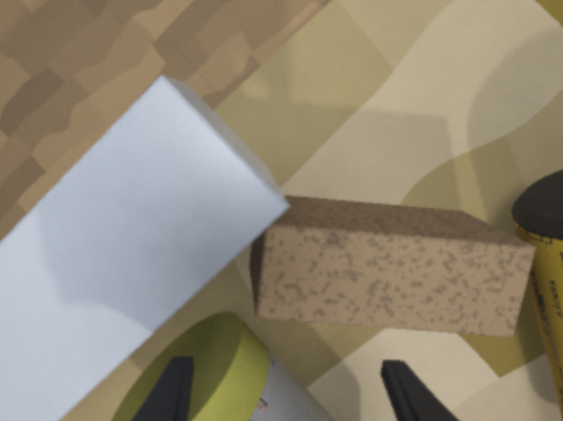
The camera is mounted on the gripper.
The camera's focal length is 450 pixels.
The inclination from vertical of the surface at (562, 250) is 22°.
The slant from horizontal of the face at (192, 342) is 90°.
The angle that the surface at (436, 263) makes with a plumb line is 90°.
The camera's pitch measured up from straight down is 16°.
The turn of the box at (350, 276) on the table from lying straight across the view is 7°.
